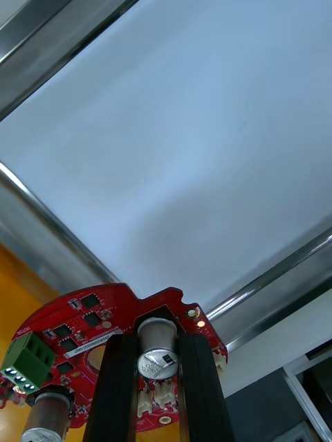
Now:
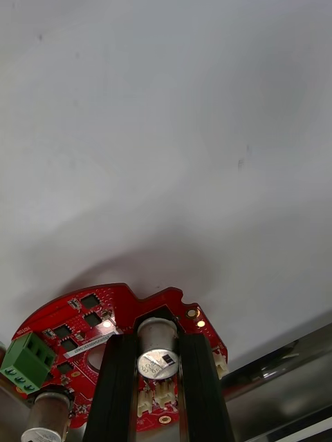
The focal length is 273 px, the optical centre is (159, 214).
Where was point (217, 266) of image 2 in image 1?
[233, 199]
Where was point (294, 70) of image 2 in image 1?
[263, 72]
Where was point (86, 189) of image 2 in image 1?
[150, 155]
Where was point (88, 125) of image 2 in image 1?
[149, 117]
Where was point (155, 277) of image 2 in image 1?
[194, 210]
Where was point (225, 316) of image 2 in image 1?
[242, 237]
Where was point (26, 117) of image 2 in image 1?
[116, 116]
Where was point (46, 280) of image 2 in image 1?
[127, 218]
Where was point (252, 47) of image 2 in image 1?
[236, 63]
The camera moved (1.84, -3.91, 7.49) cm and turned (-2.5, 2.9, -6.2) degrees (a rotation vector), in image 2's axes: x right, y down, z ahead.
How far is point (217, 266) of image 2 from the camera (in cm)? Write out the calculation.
In image 1: (233, 199)
Lens distortion: small
Corrected for the turn = (233, 199) rotated by (2.5, -2.9, 6.2) degrees = (220, 195)
Disparity in y = 195 - 266 = -71 px
Pixels from centre = 195 - 214 = -19 px
Depth = (focal length * move down - pixels from centre * move ahead) / disparity = (273 * (-3.91) - (-19) * 7.49) / (-71) = (-1067.43 - (-142.31)) / (-71) = -925.12 / (-71) = 13.0 cm
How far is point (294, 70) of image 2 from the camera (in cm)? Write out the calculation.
In image 1: (263, 72)
Lens distortion: small
Corrected for the turn = (263, 72) rotated by (2.5, -2.9, 6.2) degrees = (265, 71)
Disparity in x = 265 - 294 = -29 px
Pixels from centre = 265 - 159 = 106 px
Depth = (focal length * move right - pixels from centre * move ahead) / disparity = (273 * 1.84 - 106 * 7.49) / (-29) = (502.32 - 793.94) / (-29) = -291.62 / (-29) = 10.1 cm
